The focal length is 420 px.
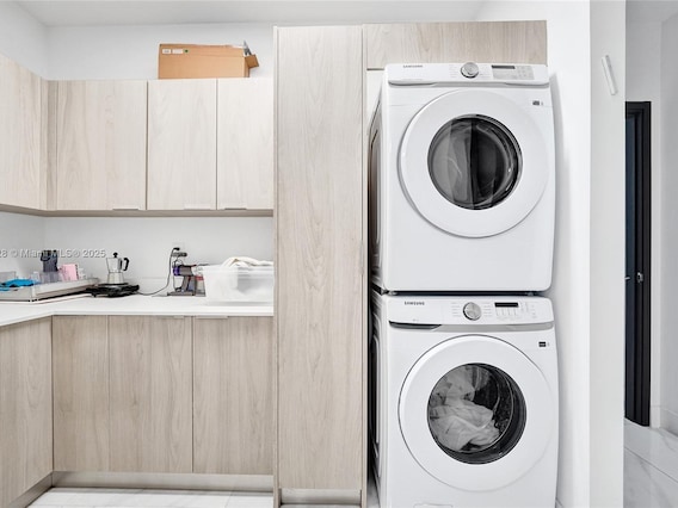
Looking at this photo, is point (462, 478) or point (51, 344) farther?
point (51, 344)

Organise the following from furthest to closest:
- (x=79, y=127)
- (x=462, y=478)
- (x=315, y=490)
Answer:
(x=79, y=127) > (x=315, y=490) > (x=462, y=478)

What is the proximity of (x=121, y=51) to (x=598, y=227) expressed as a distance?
113 inches

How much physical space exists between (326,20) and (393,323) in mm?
2064

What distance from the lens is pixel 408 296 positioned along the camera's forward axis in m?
1.61

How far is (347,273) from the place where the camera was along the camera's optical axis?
5.60 feet

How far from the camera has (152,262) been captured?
2650mm

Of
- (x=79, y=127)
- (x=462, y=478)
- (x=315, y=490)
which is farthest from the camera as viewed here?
(x=79, y=127)

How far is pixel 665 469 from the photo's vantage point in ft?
6.86

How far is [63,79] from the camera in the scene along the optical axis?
8.85 feet

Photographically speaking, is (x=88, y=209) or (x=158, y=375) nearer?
(x=158, y=375)

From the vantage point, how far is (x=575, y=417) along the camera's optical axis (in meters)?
1.53

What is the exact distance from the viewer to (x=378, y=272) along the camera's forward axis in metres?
1.81

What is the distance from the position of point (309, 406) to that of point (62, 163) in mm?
1905

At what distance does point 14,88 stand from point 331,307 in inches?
74.9

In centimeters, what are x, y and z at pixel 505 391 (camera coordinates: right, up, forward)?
(63, -52, 157)

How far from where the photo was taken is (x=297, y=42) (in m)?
1.70

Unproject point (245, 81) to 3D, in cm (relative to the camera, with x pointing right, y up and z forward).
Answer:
(-52, 96, 230)

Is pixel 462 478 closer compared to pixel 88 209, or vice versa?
pixel 462 478

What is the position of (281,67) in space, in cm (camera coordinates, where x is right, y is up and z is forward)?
(-24, 76, 170)

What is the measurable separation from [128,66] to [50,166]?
842 mm

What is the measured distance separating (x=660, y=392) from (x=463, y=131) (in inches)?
90.0

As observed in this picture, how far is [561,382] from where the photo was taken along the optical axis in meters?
1.62
